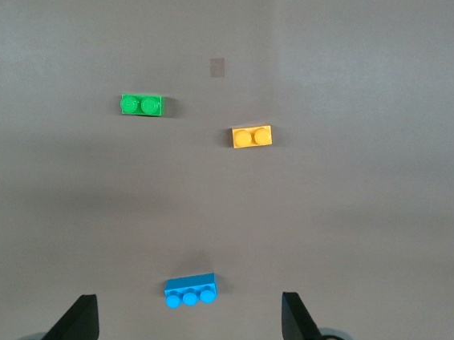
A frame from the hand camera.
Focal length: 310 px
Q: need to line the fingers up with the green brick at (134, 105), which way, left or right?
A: left
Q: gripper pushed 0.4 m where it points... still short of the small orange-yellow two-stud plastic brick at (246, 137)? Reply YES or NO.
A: NO
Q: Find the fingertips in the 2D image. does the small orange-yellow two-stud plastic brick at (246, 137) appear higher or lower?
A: higher
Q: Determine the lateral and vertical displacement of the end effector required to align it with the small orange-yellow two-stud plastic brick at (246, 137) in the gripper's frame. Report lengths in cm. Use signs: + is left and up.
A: -7, 10
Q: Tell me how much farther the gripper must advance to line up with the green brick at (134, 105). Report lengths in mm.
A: 328
